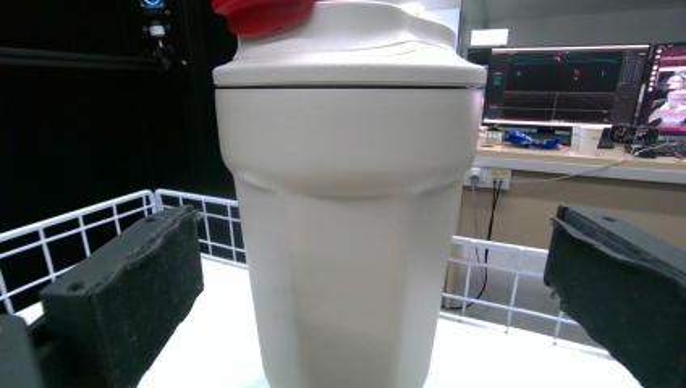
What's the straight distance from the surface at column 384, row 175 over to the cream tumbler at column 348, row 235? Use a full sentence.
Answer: Going straight from the surface at column 384, row 175 to the cream tumbler at column 348, row 235 covers 2.1 centimetres.
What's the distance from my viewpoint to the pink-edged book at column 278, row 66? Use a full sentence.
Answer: I'd need a view that shows the pink-edged book, and this one doesn't.
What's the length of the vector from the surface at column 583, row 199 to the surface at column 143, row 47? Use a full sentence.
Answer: The Euclidean distance from the surface at column 583, row 199 to the surface at column 143, row 47 measures 166.9 centimetres.
